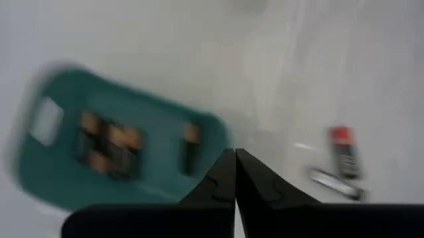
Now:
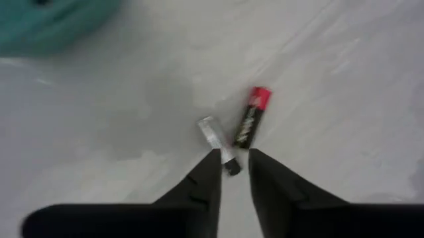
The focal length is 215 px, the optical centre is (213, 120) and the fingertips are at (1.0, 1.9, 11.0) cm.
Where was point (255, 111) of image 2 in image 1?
[346, 148]
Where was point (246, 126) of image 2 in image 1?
[346, 162]
